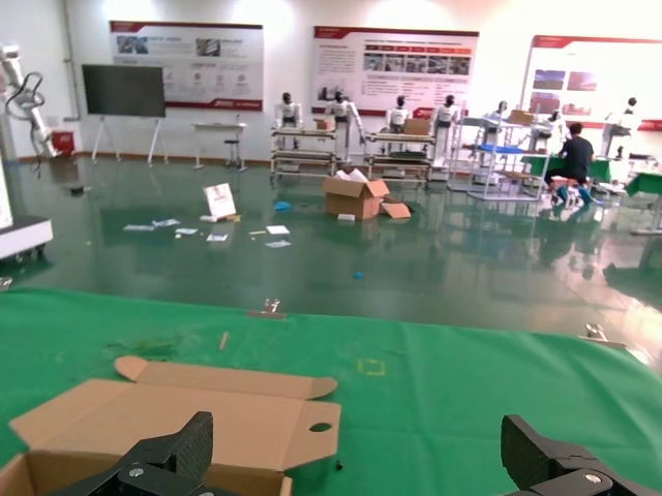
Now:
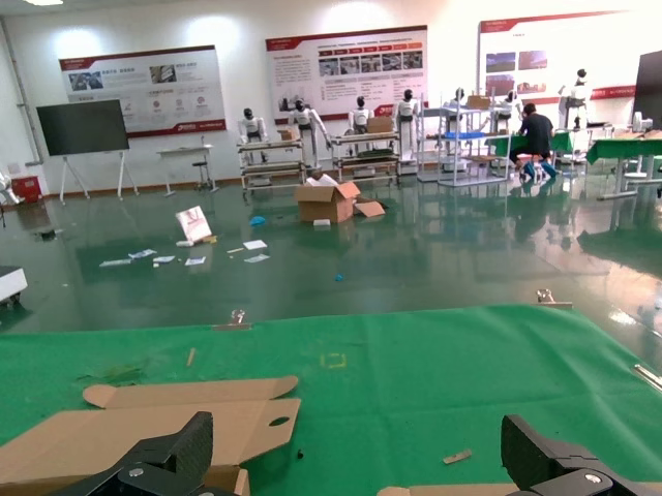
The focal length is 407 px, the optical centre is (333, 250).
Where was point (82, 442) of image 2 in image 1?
[114, 417]
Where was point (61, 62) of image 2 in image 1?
[111, 23]
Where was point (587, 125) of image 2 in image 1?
[629, 156]
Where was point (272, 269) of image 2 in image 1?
[292, 256]
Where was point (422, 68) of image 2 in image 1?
[467, 75]
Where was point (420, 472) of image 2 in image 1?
out of view
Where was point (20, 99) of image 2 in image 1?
[67, 54]
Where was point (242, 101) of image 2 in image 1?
[282, 85]
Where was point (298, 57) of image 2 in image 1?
[344, 48]
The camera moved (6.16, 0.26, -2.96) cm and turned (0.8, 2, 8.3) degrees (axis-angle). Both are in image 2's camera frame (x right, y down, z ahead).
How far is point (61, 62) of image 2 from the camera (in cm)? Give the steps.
Same point in image 1: (111, 23)
Lens distortion: small
Without the rotation = (111, 23) rotated by (-0.8, -2, -8.3) degrees = (63, 61)
Disparity in x = 63 - 61 = 2 px, too small to triangulate
Depth by eye ~ 633.4 cm
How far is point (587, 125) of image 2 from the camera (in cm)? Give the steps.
Same point in image 1: (629, 156)
Lens distortion: small
Without the rotation = (629, 156) rotated by (-0.8, -2, -8.3) degrees = (591, 125)
Disparity in x = 591 - 587 = 4 px, too small to triangulate
Depth by eye ~ 630.4 cm
